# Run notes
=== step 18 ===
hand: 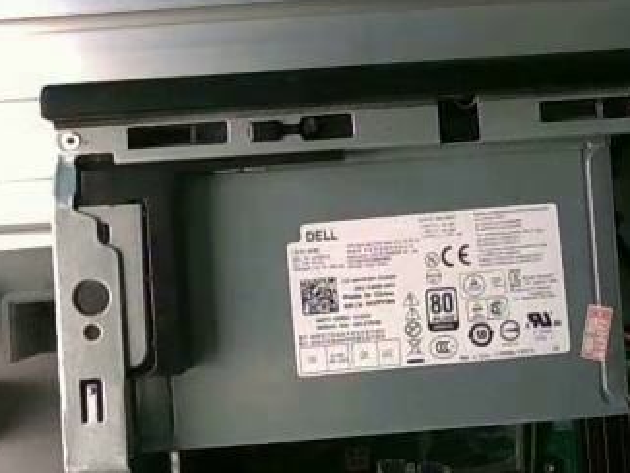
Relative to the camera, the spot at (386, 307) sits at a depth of 22 cm.
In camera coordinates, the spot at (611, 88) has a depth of 20 cm.
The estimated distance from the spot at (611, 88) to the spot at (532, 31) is 18 cm.
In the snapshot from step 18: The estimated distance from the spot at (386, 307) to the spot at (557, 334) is 5 cm.
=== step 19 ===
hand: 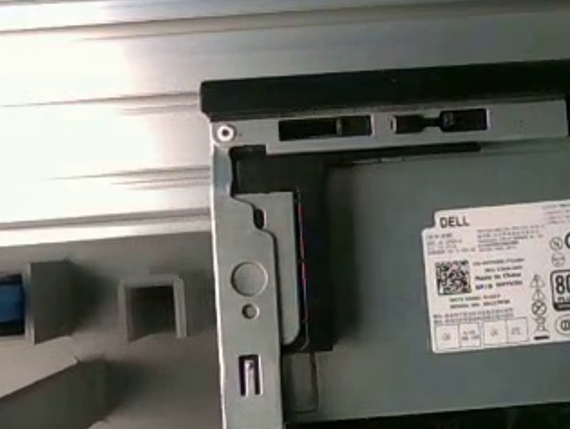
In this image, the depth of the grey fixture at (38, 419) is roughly 30 cm.
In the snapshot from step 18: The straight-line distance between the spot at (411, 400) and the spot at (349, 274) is 4 cm.
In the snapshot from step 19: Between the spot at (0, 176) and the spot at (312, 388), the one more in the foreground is the spot at (312, 388).
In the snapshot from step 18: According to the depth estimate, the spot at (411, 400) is 22 cm from the camera.
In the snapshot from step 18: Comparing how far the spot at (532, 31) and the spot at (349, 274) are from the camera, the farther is the spot at (532, 31).
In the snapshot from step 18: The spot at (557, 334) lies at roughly 21 cm from the camera.
